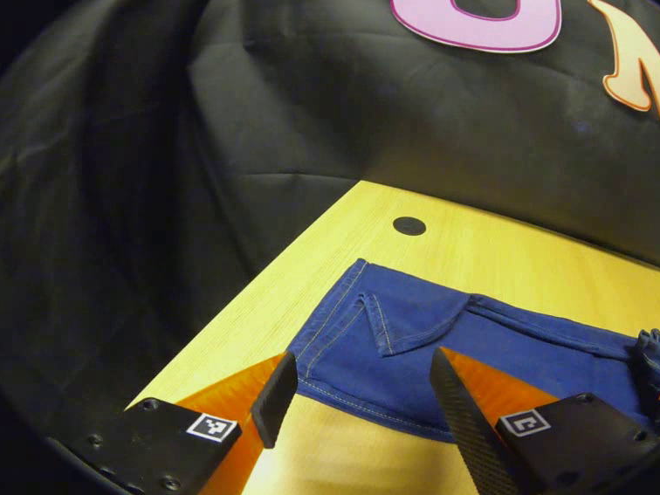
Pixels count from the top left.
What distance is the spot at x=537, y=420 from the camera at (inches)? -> 2.0
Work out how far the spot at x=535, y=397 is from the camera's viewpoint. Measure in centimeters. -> 7.0
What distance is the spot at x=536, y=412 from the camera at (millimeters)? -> 56
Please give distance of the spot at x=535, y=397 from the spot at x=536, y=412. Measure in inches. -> 0.8
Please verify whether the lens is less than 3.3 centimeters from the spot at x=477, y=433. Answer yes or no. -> No.
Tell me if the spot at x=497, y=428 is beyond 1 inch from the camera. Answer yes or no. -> Yes.
